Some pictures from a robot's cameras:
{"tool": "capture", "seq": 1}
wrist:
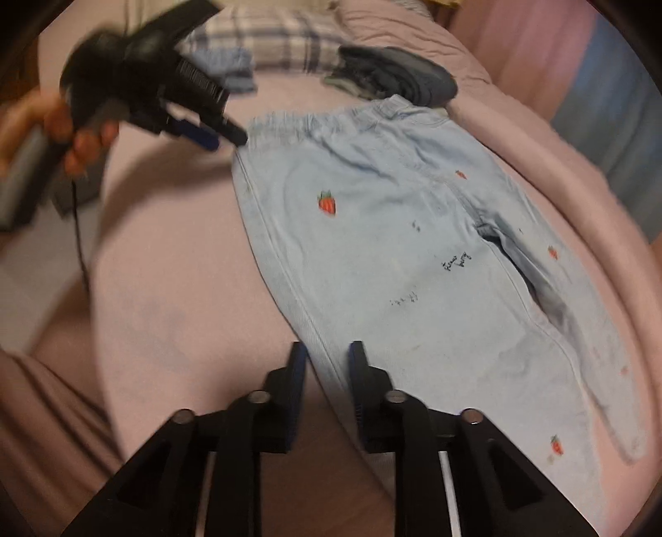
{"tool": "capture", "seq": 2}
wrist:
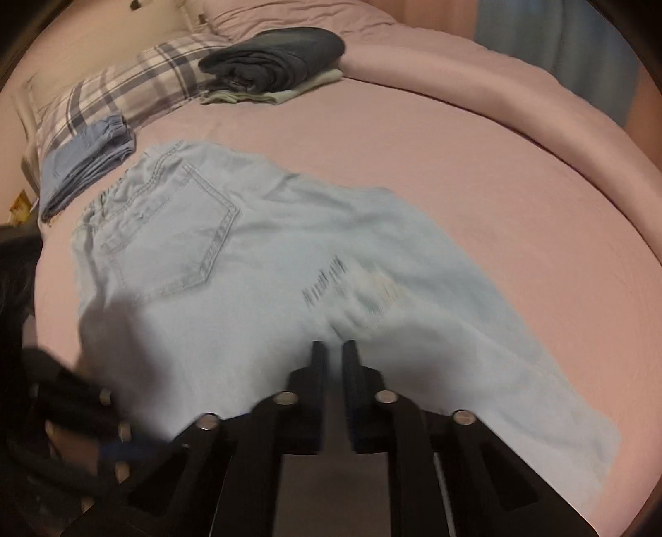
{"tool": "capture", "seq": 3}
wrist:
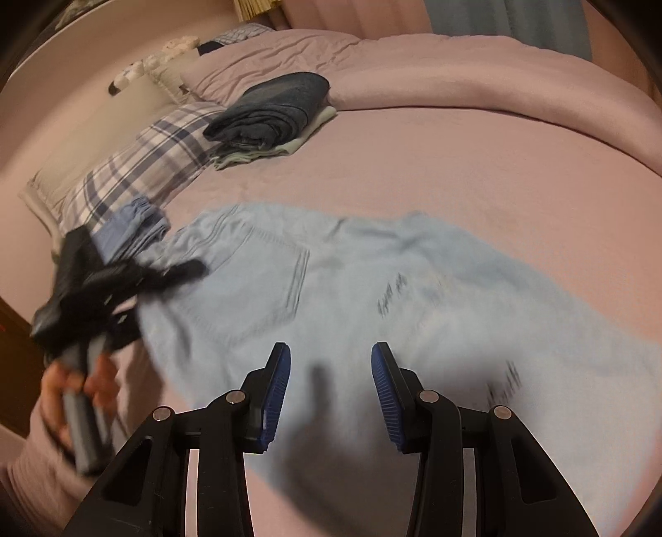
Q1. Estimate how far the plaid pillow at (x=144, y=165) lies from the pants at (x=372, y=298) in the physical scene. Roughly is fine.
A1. 62 centimeters

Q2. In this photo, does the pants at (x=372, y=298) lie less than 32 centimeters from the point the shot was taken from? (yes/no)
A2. yes

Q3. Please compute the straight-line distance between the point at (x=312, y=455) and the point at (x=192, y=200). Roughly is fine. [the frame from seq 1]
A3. 20 centimeters

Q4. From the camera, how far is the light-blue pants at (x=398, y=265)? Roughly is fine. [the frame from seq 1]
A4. 17 centimeters

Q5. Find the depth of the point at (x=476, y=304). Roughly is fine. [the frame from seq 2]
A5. 12 centimeters

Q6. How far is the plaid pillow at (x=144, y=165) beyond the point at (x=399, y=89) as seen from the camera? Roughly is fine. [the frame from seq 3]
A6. 8 centimeters

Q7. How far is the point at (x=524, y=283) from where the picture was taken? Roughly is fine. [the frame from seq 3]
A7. 13 centimeters

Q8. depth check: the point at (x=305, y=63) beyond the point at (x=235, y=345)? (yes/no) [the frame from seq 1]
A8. yes

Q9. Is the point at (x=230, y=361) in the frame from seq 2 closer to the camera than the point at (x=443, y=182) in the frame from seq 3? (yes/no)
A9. yes

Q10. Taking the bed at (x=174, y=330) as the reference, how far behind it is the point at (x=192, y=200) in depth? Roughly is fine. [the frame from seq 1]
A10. 6 centimeters

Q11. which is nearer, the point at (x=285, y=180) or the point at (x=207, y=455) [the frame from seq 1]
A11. the point at (x=207, y=455)

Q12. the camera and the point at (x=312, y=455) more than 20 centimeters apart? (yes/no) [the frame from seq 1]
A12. no

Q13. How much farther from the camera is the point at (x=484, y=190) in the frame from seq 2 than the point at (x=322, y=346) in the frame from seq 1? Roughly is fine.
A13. 6 centimeters

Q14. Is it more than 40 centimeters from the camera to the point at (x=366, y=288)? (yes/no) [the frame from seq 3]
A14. no

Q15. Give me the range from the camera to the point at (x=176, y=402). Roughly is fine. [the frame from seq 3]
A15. 18 centimeters

